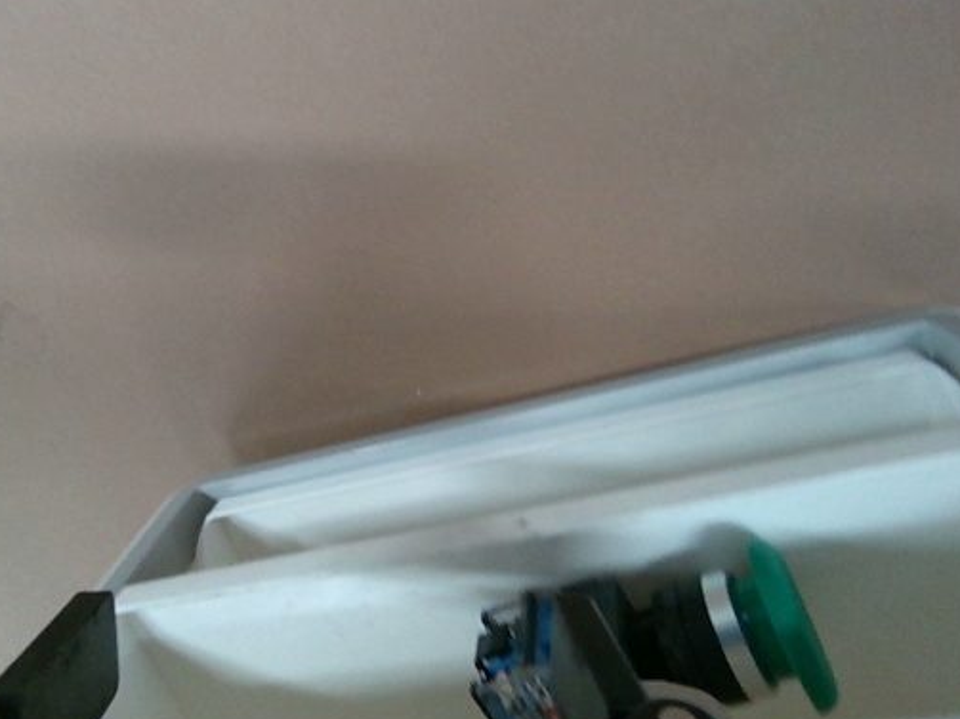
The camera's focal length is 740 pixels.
With the gripper as reference, the green-capped button @ (661, 645) sits to the right.
Along the gripper's own axes, the drawer @ (565, 445) is offset from the fingertips by 0.07 metres right, 0.03 metres up and 0.09 metres forward.
